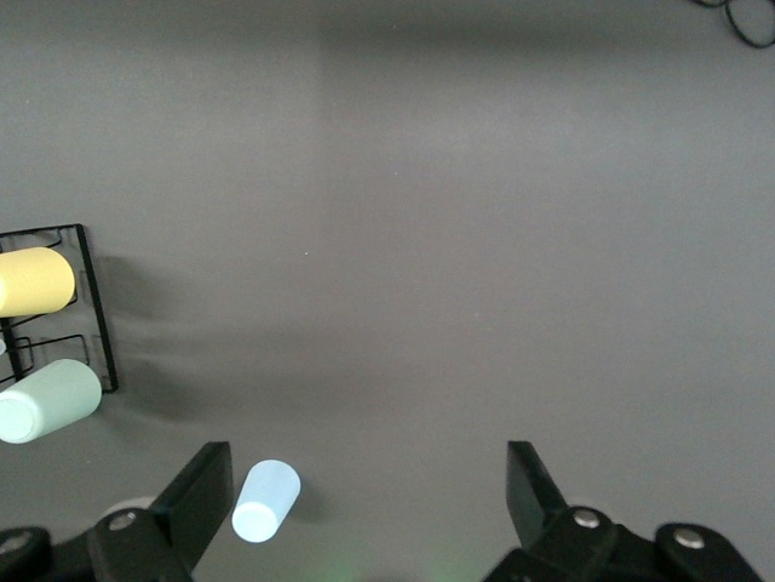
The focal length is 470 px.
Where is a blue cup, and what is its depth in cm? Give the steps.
Position in the image: (267, 500)
Edge pixels: (241, 489), (289, 513)
Apparent size = √((289 − 241)² + (513 − 489)²) = 54 px
True size ≈ 6.9 cm
Distance from the camera = focal length × true size ÷ apparent size = 470 × 6.9 ÷ 54 = 60.1 cm
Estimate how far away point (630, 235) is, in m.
0.574
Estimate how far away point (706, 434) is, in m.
0.625
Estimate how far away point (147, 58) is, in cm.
54.6
